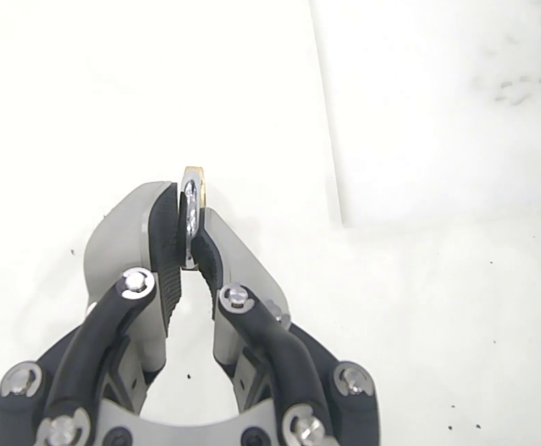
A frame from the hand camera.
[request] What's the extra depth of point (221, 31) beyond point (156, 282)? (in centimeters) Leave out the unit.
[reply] 9.3
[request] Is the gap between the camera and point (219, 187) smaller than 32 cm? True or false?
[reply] True
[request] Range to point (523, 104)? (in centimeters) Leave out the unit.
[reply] 22.4
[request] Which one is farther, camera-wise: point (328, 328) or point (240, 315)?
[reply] point (328, 328)
